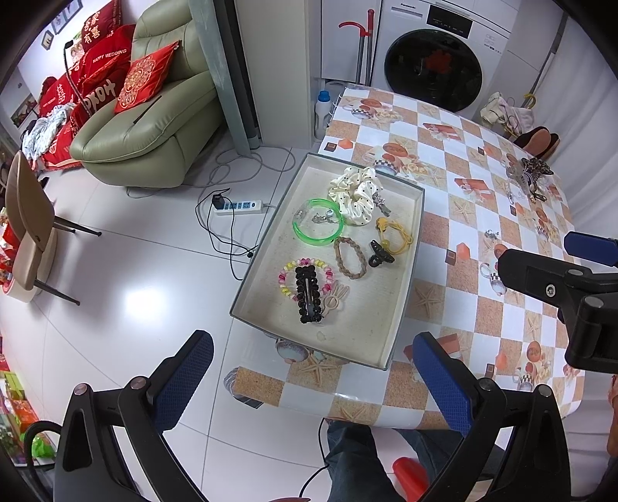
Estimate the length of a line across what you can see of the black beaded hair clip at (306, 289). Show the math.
Actual size ≈ 7.8 cm
Edge pixels: (304, 266), (311, 321)
Size in the image = sqrt((311 - 304)^2 + (321 - 266)^2) = 55 px
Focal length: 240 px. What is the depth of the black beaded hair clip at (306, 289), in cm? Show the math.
Depth = focal length * actual size / size in the image = 240 * 7.8 / 55 = 34.0 cm
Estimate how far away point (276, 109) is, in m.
0.937
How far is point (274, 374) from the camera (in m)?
0.286
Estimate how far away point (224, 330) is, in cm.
85.7
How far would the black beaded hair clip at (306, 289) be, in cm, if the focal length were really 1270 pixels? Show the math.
Depth = focal length * actual size / size in the image = 1270 * 7.8 / 55 = 180.1 cm
